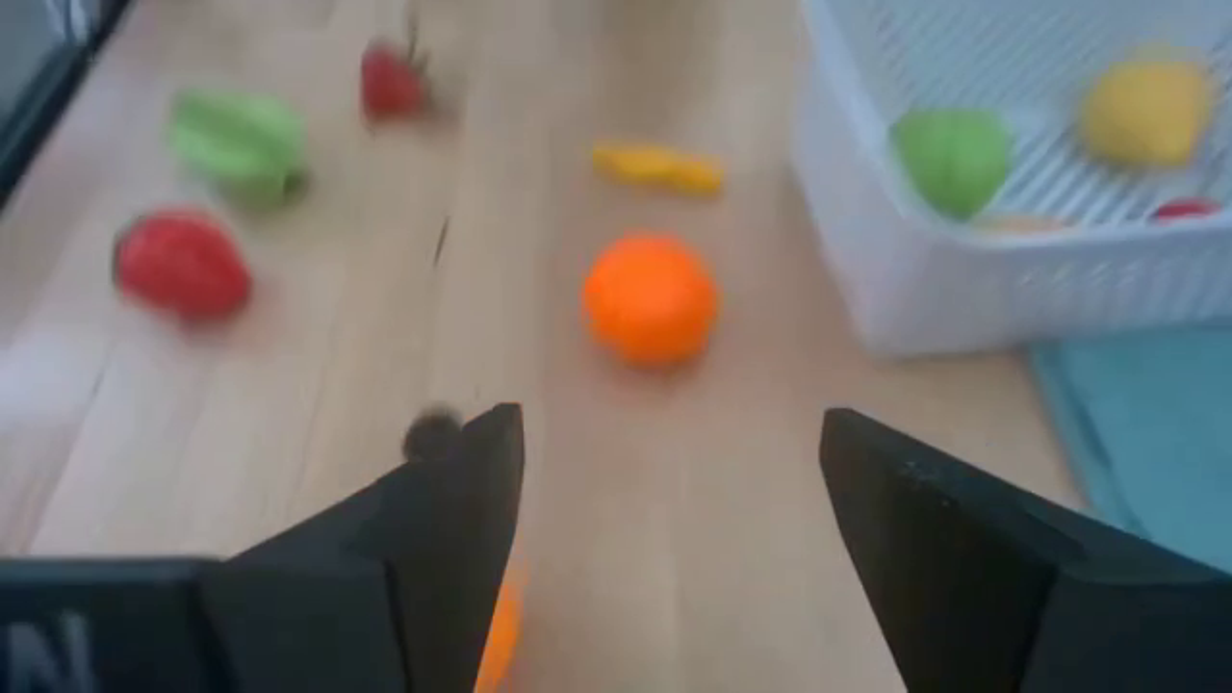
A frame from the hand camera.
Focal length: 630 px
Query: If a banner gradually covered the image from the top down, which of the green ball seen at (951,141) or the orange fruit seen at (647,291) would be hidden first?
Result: The green ball.
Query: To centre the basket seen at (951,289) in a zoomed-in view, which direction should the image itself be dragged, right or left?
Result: Left.
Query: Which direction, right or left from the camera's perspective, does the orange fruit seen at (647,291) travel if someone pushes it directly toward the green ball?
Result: Right.
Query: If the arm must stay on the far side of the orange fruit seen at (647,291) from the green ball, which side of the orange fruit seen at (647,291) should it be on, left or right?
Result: Left.
